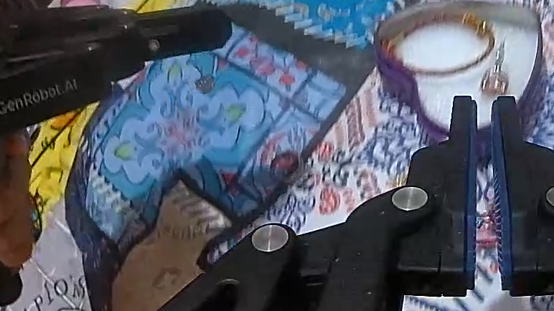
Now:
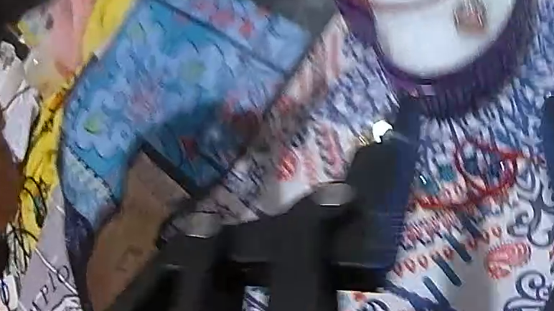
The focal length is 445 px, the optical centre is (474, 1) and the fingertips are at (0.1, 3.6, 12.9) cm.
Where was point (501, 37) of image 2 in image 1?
[520, 103]
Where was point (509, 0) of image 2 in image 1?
[527, 72]
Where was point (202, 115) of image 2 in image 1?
[242, 153]
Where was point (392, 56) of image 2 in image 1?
[429, 114]
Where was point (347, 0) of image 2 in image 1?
[387, 64]
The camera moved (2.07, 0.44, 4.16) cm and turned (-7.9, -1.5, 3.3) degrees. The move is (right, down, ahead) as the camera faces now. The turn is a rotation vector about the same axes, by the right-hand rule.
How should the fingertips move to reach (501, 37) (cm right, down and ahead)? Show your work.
Match in image 1: (520, 103)
Lens distortion: small
Without the rotation = (520, 103) rotated by (7.9, 1.5, -3.3) degrees = (535, 37)
Disparity in x = 535 − 501 = 34 px
Pixels from centre = 535 − 474 = 61 px
Depth = (focal length × move right − pixels from centre × move ahead) / disparity = (445 × 2.07 − 61 × 4.16) / 34 = (921.15 − 253.76) / 34 = 667.39 / 34 = 19.6 cm
Right of the camera = (x − centre x) × depth / focal length = (501 − 474) × 19.6 / 445 = 1.2 cm
Down from the camera = (y − centre y) × depth / focal length = (37 − 1) × 19.6 / 445 = 1.6 cm
Offset = (right, down, depth) − fingertips = (1.2, 1.6, 19.6) − (0.1, 3.6, 12.9) = (1.1, -2.0, 6.7) cm
Would closing now pinch that exact spot? no
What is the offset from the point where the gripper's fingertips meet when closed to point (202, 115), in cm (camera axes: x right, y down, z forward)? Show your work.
Match in image 1: (242, 153)
Lens distortion: too large to triangulate
Depth by eye ≈ 21.1 cm
Right of the camera ≈ -15.3 cm
Down from the camera ≈ 6.4 cm
Offset = (right, down, depth) − fingertips = (-15.3, 6.4, 21.1) − (0.1, 3.6, 12.9) = (-15.4, 2.8, 8.2) cm
Would closing now pinch that exact spot? no
